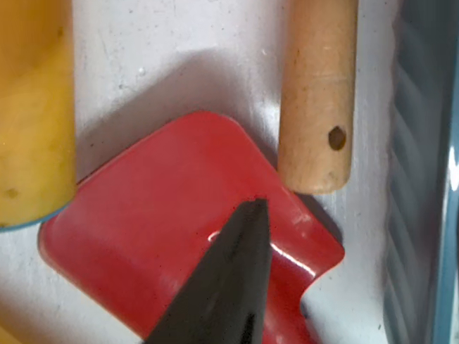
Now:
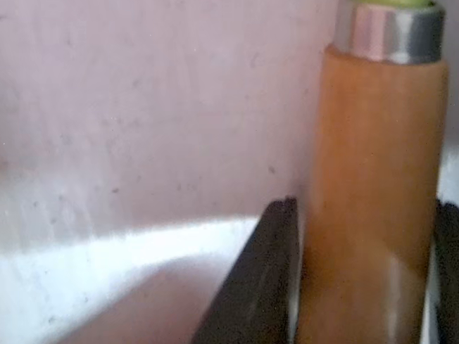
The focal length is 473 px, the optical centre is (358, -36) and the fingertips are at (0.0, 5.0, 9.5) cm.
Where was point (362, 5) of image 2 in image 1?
out of view
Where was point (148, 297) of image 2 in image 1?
[183, 76]
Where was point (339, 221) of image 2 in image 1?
out of view
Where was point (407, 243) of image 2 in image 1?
out of view
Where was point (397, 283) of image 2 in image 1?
[339, 11]
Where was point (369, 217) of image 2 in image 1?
out of view
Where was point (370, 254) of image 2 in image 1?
[324, 0]
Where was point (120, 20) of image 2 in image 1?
out of view
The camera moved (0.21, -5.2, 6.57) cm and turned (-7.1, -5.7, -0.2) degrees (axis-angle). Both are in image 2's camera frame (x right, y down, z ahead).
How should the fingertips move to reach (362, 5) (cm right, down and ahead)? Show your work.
In image 1: out of view, so can't triangulate
Depth ~ 7.6 cm
Right of the camera = (x - centre x) * depth / focal length = (362 - 358) * 7.6 / 473 = 0.1 cm
Down from the camera = (y - centre y) * depth / focal length = (5 - (-36)) * 7.6 / 473 = 0.7 cm
Offset = (right, down, depth) - fingertips = (0.1, 0.7, 7.6) - (0.0, 5.0, 9.5) = (0.1, -4.3, -1.9) cm
Is that point where the fingertips would close? no
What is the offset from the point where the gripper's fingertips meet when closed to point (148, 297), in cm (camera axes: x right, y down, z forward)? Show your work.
In image 1: (183, 76)
Lens distortion: small
Without the rotation = (183, 76) rotated by (7.1, 5.7, 0.2) degrees = (238, 13)
Parallax in y = 13 - 297 = -284 px
Pixels from centre = 13 - (-36) = 49 px
Depth = (focal length * move down - pixels from centre * move ahead) / parallax = (473 * (-5.2) - 49 * 6.57) / (-284) = (-2459.6 - 321.93) / (-284) = -2781.53 / (-284) = 9.8 cm
Right of the camera ~ -4.4 cm
Down from the camera ~ 6.5 cm
Offset = (right, down, depth) - fingertips = (-4.4, 6.5, 9.8) - (0.0, 5.0, 9.5) = (-4.4, 1.5, 0.3) cm
Is that point where the fingertips would close? maybe
